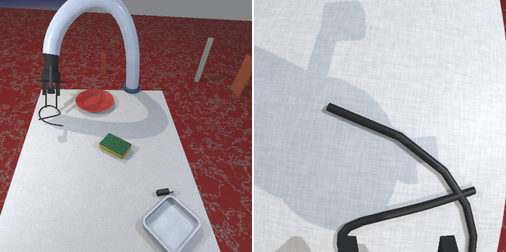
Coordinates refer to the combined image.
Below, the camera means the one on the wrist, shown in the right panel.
Operator: What's the z-distance of the point at column 304, row 56 from the camera?
Robot: roughly 6.0 inches
Operator: How far does the camera sit from the point at column 337, row 177?
Robot: roughly 5.4 inches
Operator: Taking 8 inches as the threshold, is the point at column 388, row 46 beyond it from the camera?
Robot: nope
